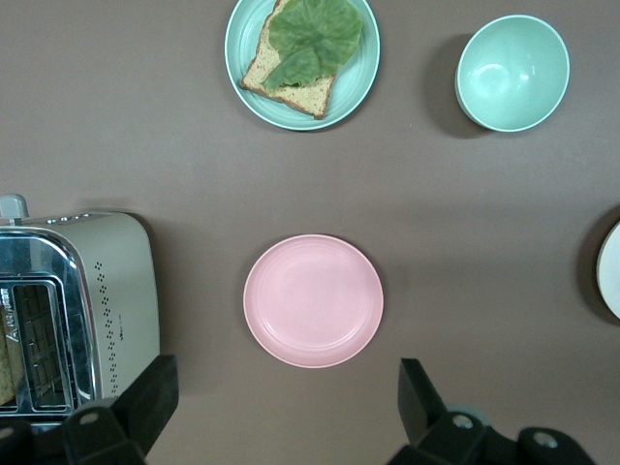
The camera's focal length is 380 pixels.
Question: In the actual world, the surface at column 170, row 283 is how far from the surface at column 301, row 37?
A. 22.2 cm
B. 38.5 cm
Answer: B

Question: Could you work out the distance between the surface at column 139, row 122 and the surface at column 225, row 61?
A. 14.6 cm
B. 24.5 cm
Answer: A

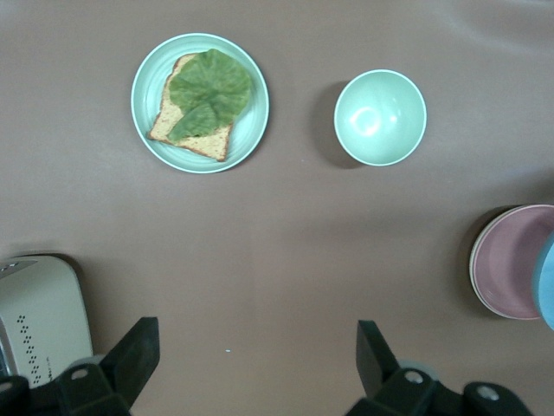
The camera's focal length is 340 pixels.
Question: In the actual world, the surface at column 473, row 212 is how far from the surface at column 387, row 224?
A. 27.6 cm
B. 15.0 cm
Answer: B

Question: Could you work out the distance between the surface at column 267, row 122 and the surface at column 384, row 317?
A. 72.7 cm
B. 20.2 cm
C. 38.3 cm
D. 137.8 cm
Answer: C

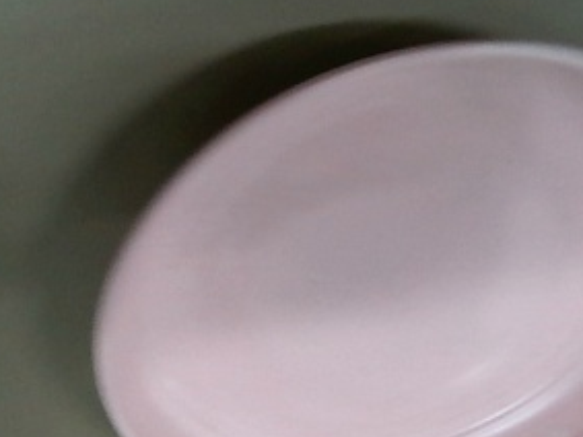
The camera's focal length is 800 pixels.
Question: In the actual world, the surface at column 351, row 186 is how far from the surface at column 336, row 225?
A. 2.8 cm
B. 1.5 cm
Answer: B

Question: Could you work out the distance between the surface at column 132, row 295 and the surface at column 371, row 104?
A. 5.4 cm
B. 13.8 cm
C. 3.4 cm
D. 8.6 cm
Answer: D

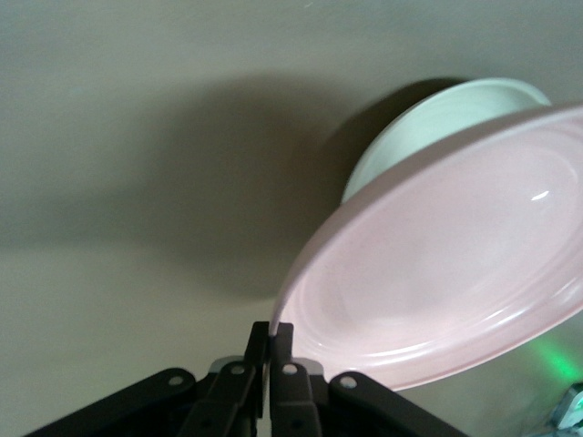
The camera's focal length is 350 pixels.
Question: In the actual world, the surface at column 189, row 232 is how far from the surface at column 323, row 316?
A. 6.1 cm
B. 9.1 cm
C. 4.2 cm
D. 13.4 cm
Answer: D

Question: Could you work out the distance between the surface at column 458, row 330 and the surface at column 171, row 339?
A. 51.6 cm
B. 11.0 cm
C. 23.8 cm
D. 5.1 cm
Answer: C

